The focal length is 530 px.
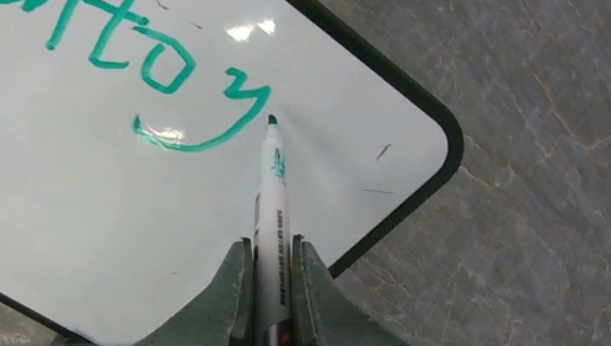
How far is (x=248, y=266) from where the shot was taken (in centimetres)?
12.1

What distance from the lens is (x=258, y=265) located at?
13.4cm

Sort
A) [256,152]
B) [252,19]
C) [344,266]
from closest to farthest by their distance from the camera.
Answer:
[252,19], [256,152], [344,266]

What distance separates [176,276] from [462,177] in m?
0.232

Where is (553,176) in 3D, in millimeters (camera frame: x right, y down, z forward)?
(192, 3, 419)

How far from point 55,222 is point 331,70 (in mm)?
139

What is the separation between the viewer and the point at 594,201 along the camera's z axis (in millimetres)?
434

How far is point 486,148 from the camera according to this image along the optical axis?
39.6cm

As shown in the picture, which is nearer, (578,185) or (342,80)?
(342,80)

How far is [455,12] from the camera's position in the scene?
1.274 ft

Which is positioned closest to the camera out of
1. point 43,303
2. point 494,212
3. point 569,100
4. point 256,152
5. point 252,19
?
point 252,19

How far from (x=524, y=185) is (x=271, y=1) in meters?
0.301

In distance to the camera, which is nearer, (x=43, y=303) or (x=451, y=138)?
(x=451, y=138)

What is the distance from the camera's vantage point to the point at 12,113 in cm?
20.2

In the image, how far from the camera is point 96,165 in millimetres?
211

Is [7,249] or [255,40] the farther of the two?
[7,249]

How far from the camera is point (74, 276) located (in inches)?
9.64

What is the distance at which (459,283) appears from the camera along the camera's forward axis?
0.387 metres

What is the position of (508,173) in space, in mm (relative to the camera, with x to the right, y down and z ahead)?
(151, 0, 403)

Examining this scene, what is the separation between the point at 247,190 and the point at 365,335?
135 millimetres

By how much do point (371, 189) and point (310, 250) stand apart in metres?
0.081

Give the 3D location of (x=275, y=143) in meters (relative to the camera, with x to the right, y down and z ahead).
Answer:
(-0.010, -0.010, 0.174)

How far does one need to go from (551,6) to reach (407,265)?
0.230m
